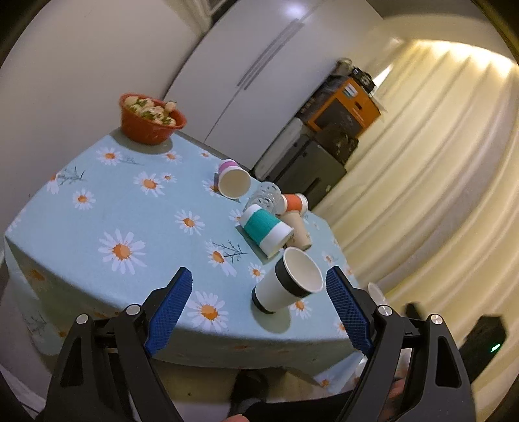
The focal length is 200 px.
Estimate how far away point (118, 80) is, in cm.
53.2
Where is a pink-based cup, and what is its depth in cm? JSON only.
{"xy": [233, 179], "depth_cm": 43.3}
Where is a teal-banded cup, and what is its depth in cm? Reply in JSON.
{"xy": [267, 230], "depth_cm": 36.0}
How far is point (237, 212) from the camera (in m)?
0.436
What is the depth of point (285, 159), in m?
1.472
